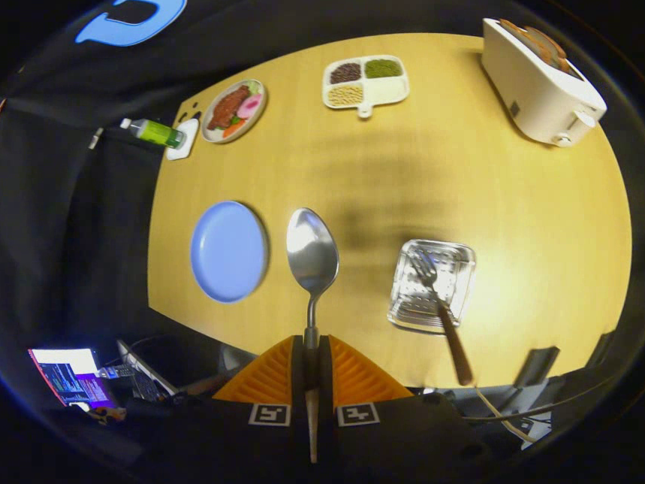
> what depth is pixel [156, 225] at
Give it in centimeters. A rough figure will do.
Approximately 61 cm.
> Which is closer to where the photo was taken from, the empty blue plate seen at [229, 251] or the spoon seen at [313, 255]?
The nearer one is the spoon.
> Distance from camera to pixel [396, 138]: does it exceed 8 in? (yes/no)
Yes
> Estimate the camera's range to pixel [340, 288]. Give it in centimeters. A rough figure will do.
35 cm from the camera.
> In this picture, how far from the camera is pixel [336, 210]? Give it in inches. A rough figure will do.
Pixel [336, 210] sits about 14 in away.
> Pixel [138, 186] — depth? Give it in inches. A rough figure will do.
I'd estimate 34 in.
